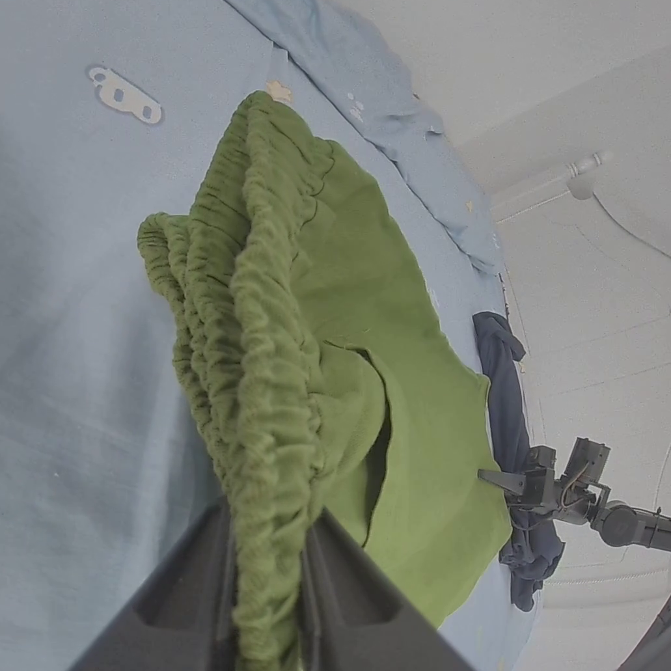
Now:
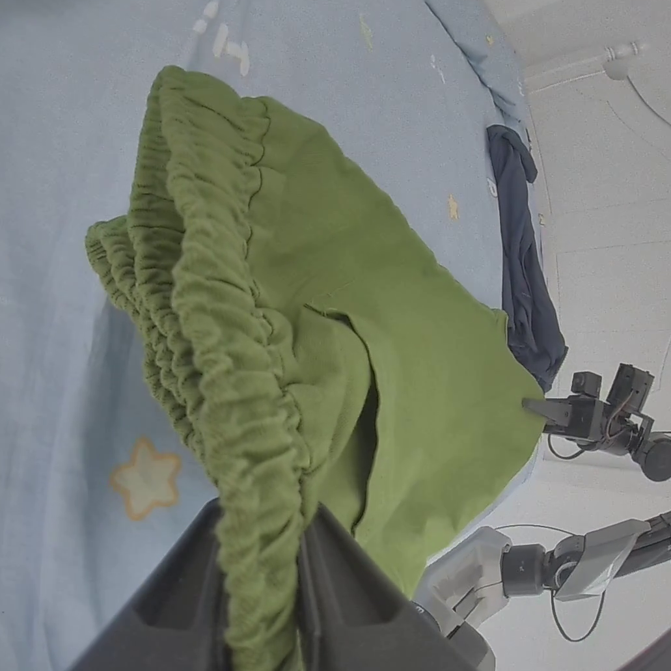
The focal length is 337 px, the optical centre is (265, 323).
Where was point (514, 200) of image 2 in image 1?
[508, 407]
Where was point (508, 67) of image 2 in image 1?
[485, 225]
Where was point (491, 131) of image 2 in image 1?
[478, 319]
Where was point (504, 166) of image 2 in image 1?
[495, 366]
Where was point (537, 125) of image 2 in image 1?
[506, 259]
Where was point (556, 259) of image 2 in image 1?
[539, 404]
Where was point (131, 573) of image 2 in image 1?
out of view
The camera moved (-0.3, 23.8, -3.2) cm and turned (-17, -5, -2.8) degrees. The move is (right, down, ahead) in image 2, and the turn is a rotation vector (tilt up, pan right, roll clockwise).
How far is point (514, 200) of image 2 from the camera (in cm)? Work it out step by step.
Match in image 1: (508, 407)
Lens distortion: too large to triangulate
Depth ≈ 49.6 cm
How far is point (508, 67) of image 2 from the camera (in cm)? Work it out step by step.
Match in image 1: (485, 225)
Lens distortion: too large to triangulate
Depth ≈ 59.3 cm
